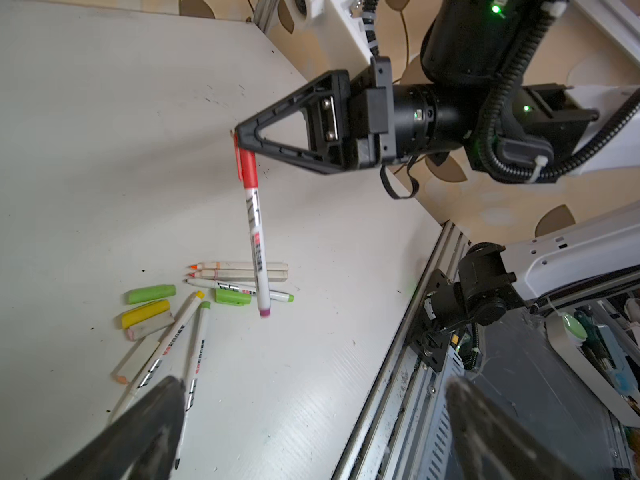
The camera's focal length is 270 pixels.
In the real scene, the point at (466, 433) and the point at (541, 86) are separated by 295mm, point to point.
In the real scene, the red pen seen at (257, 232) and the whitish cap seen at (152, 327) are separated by 155mm, point to point.
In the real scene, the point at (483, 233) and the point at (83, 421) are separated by 790mm, point to point.
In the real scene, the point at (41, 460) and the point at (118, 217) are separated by 205mm, point to point.
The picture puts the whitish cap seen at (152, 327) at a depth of 257mm.
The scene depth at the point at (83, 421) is 210mm.
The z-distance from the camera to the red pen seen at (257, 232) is 198mm.
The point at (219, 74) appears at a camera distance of 520mm.
